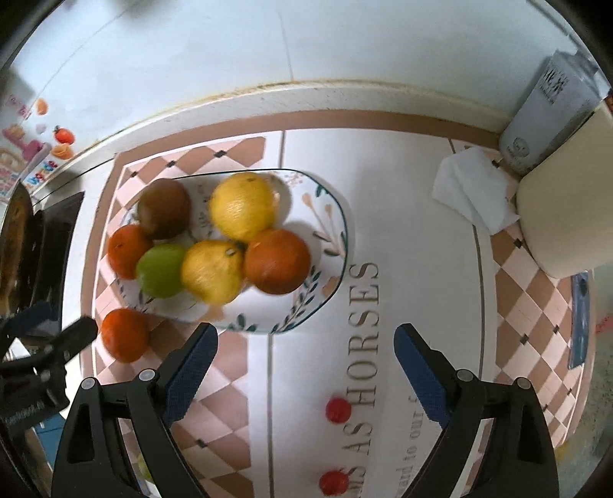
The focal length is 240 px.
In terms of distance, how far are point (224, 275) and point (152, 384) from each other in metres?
0.120

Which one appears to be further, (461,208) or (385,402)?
(461,208)

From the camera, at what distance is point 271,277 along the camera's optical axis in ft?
0.566

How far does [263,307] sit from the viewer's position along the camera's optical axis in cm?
21.4

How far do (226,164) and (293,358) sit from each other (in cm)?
24.0

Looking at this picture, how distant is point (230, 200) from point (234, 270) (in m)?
0.058

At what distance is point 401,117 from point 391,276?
0.733ft

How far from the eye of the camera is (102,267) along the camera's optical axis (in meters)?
0.262

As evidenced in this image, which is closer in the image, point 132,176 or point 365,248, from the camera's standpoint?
point 365,248

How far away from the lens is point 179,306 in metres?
0.219

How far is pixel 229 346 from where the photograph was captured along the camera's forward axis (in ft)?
0.724

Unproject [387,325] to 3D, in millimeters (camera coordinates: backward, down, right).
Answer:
(-211, 62, 79)

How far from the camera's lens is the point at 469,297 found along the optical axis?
0.206 meters

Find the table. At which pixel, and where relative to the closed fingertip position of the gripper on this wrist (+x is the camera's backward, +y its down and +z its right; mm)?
(402, 215), offset (-105, -84, 103)

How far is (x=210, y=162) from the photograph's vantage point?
0.907 feet

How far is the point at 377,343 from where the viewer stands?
0.208m

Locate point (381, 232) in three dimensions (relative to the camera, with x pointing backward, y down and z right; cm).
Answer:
(-23.3, -2.8, 7.8)

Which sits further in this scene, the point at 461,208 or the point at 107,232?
the point at 107,232
